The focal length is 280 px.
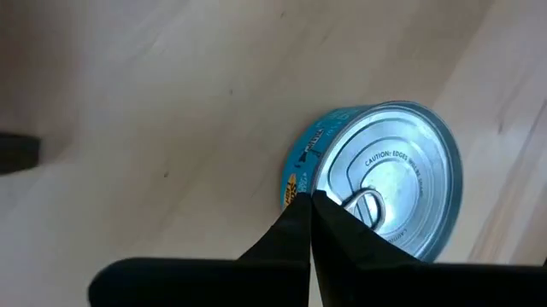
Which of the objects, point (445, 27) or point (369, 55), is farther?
point (445, 27)

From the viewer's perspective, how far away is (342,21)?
0.144 m

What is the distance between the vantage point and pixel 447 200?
0.448 ft

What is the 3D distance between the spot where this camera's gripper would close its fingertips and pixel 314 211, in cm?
2.2

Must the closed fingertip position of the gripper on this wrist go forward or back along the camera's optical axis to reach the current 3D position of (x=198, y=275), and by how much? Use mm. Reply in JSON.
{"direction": "back", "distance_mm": 75}

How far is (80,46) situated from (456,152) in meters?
0.170

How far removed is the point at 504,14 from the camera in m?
0.196

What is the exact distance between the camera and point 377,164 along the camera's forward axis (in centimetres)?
12.2

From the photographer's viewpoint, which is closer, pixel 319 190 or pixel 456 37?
pixel 319 190

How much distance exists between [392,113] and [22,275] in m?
0.157

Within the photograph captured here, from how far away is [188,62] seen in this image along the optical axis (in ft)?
0.383

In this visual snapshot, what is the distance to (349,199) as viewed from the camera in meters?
0.118

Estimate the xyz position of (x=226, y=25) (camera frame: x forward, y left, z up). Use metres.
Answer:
(0.122, 0.022, 0.058)

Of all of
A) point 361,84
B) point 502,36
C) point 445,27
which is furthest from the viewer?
point 502,36

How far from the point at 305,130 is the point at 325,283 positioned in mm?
78

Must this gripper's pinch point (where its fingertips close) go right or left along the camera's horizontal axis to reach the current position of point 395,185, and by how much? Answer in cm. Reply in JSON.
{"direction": "right", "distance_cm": 4.4}

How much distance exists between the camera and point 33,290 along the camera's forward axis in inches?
4.01

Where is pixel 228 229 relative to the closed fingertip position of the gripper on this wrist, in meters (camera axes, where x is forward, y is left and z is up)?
(0.019, 0.032, -0.015)

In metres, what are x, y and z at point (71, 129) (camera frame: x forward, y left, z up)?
(0.103, 0.077, 0.010)

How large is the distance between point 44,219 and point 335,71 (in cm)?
14.2

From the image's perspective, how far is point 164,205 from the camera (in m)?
0.117

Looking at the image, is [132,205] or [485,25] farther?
[485,25]

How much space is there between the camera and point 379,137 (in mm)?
120

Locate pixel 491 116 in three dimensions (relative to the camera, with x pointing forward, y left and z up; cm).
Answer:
(19.7, -15.5, 2.9)

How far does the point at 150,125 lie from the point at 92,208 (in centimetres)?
3.9

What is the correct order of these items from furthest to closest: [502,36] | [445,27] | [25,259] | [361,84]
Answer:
[502,36]
[445,27]
[361,84]
[25,259]

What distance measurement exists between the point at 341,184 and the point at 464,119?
0.128 meters
